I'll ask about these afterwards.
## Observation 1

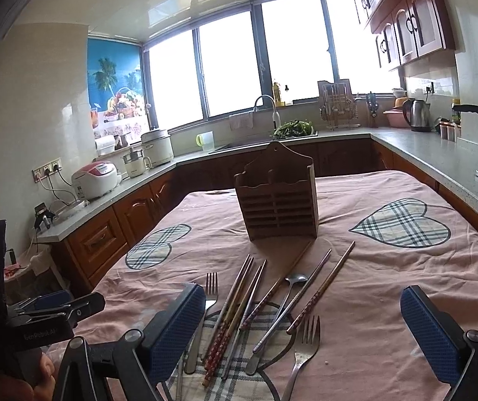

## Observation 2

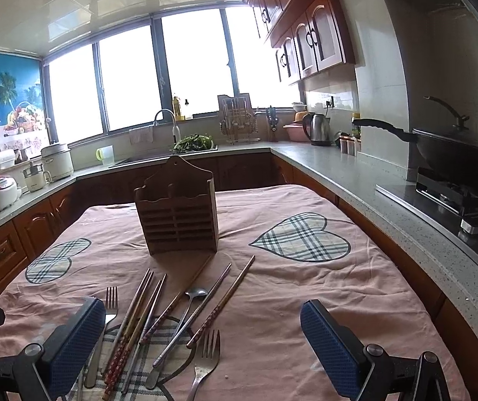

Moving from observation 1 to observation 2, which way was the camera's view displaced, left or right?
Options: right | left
right
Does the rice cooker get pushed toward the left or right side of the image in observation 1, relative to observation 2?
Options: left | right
right
